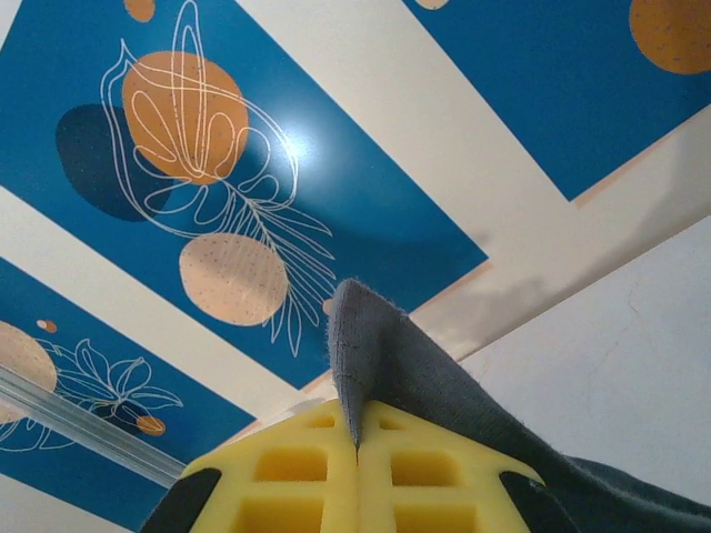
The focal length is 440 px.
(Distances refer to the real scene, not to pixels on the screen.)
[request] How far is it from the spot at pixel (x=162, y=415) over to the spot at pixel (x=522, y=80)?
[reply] ~84 centimeters.
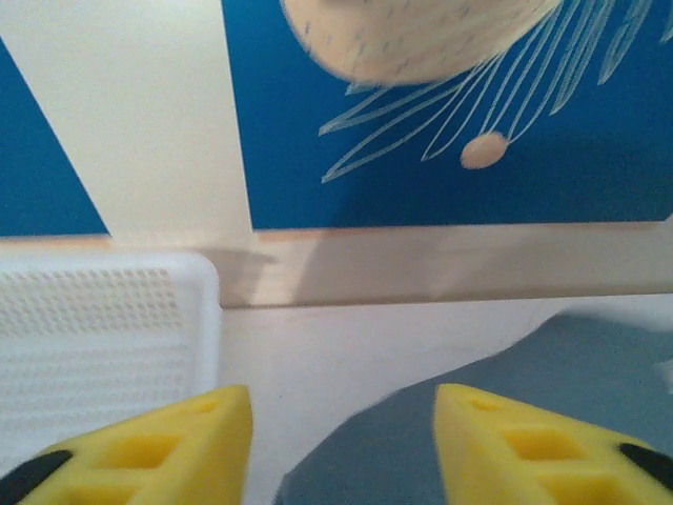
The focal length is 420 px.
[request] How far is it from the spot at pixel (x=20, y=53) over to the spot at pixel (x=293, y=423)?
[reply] ~35 centimeters.
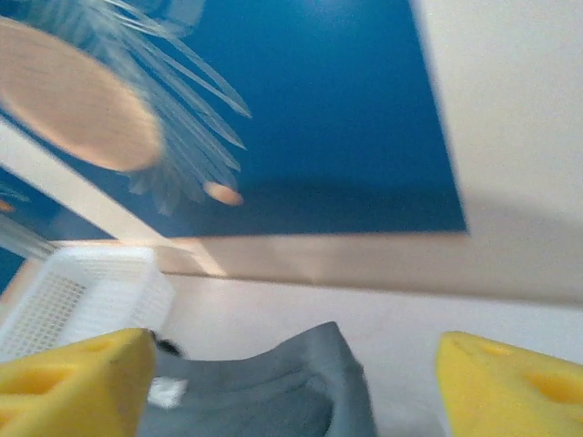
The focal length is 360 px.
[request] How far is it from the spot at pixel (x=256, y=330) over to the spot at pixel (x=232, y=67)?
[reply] ~39 centimeters.
